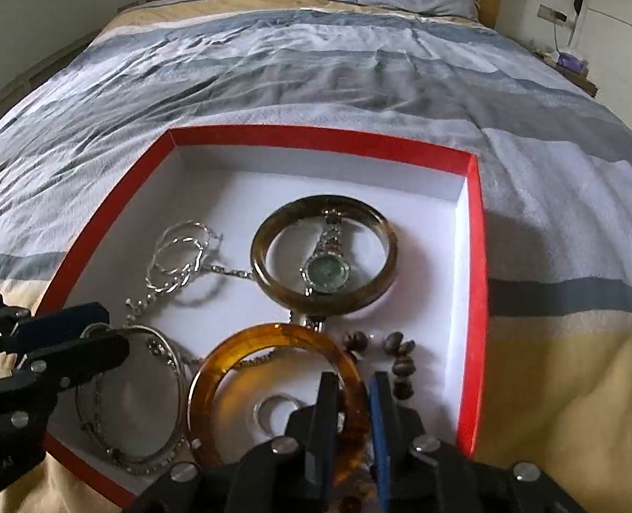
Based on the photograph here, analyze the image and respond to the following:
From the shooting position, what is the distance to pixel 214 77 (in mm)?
394

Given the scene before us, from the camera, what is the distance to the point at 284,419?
0.405 ft

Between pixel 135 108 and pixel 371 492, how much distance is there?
1.507 feet

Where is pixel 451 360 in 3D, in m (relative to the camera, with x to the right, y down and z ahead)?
(0.059, 0.045, 0.131)

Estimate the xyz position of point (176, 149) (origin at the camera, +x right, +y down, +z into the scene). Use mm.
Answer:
(-104, -81, 220)

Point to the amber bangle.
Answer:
(278, 396)

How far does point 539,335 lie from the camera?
133 mm

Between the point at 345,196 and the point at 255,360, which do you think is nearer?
the point at 255,360

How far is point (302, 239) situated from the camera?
182 millimetres

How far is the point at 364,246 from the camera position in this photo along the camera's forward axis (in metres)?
0.18

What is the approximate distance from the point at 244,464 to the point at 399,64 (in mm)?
484

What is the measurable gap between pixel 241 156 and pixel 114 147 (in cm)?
18.2

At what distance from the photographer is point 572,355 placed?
0.400ft

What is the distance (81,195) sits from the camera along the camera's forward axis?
0.23 metres

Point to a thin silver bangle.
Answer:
[133, 396]

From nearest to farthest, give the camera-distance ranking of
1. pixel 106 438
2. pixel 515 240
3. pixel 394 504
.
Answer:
pixel 394 504, pixel 106 438, pixel 515 240

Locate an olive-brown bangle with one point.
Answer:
[326,254]

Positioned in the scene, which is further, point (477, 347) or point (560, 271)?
point (560, 271)

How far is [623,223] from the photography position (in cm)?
17.7

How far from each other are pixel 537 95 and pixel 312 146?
39.9 cm
